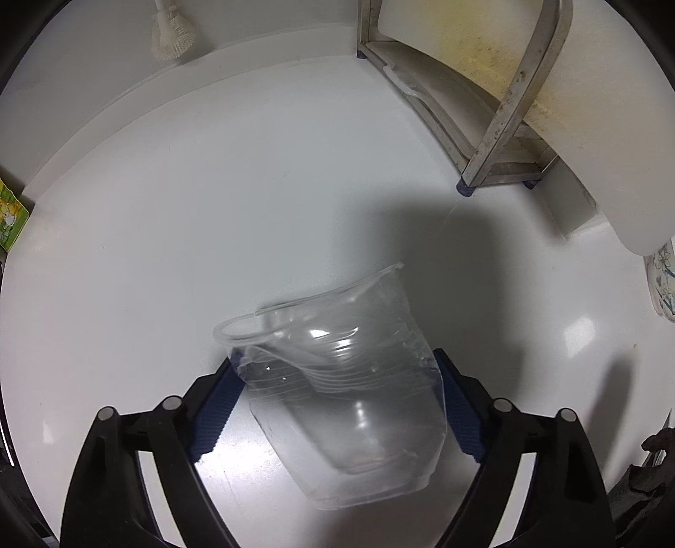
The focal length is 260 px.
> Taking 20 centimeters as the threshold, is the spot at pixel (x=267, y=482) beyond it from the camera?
No.
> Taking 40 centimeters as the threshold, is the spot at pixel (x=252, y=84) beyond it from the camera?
No.
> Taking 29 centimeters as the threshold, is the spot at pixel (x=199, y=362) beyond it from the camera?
No.
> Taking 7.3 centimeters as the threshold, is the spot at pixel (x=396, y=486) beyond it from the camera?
Yes.
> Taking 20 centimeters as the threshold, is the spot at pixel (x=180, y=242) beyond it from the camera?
No.
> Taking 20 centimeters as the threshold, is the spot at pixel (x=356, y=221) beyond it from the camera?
No.
